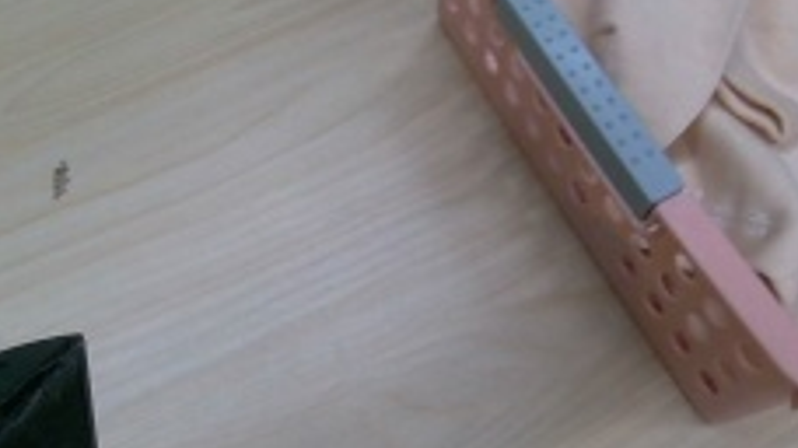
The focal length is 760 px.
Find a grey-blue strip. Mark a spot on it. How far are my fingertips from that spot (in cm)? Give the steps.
Where the fingertips would meet: at (463, 372), depth ≈ 11.4 cm
Grey-blue strip: at (607, 124), depth ≈ 19.7 cm
Forward = object depth - fingertip depth = 19.7 - 11.4 = 8.3 cm
Right of the fingertips ≈ 4.4 cm
Down from the fingertips ≈ -5.9 cm
Distance = √(forward² + right² + down²) = √(8.3² + 4.4² + (-5.9)²) = 11.1 cm
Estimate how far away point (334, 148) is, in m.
0.289
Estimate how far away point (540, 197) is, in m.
0.283
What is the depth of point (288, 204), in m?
0.281
